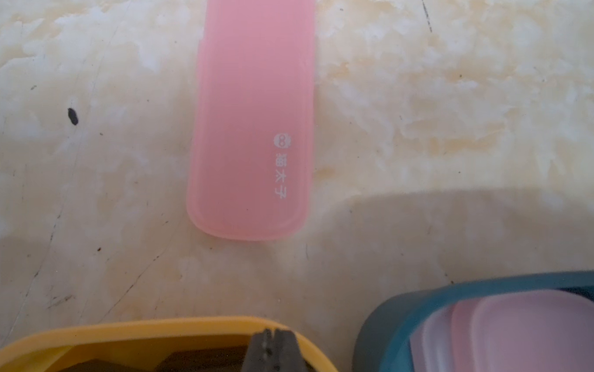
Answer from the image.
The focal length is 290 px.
**Question:** farther from camera: point column 443, row 284 than point column 447, row 18?
**Answer:** no

**Question:** Need depth of point column 262, row 96 from the camera.
**Answer:** approximately 18.7 centimeters

**Question:** What's the distance from my viewpoint to point column 326, row 43?
**Answer:** approximately 21.8 centimeters

**Question:** Please determine how far apart point column 262, row 96 and point column 443, row 284 are.
**Answer:** approximately 15.9 centimeters

**Question:** Given 30 centimeters, is point column 295, row 202 nearer the camera than that?
**Answer:** yes

**Question:** Let me know the depth of point column 349, row 187.
**Answer:** approximately 19.9 centimeters

**Question:** What distance is there between point column 295, row 202 and point column 119, row 298?
**Answer:** approximately 11.8 centimeters

**Question:** the camera and point column 119, row 298 more than 30 centimeters apart?
**Answer:** no

